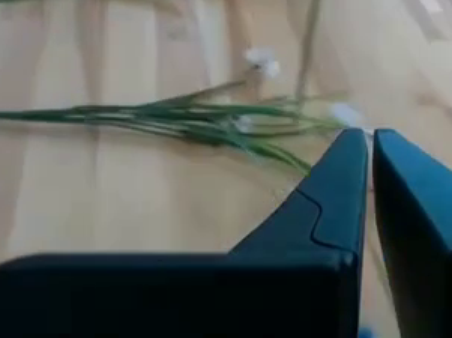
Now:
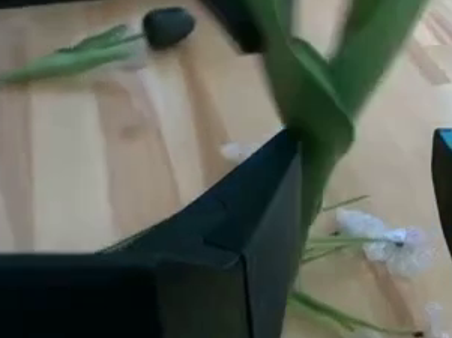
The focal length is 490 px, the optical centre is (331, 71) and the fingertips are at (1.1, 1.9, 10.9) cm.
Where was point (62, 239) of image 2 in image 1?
[121, 93]
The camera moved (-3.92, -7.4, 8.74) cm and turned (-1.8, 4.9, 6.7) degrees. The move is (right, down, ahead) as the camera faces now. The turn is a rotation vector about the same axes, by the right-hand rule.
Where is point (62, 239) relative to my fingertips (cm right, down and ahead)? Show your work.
Match in image 1: (121, 93)
Lens distortion: small
Without the rotation = (121, 93) rotated by (1.8, -4.9, -6.7) degrees = (73, 106)
Parallax in y = 106 − 239 = -133 px
Pixels from centre = 106 − 71 = 35 px
Depth = (focal length × move down − pixels from centre × move ahead) / parallax = (490 × (-7.4) − 35 × 8.74) / (-133) = (-3626 − 305.9) / (-133) = -3931.9 / (-133) = 29.6 cm
Right of the camera ≈ -16.4 cm
Down from the camera ≈ 10.3 cm
Offset = (right, down, depth) − fingertips = (-16.4, 10.3, 29.6) − (1.1, 1.9, 10.9) = (-17.5, 8.4, 18.7) cm
Between the fingers? no
